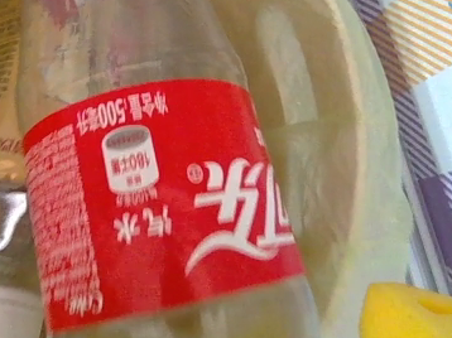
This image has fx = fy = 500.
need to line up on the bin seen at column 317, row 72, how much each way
right: 5.0 cm, up: 1.6 cm
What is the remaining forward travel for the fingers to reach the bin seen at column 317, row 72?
around 8.7 cm
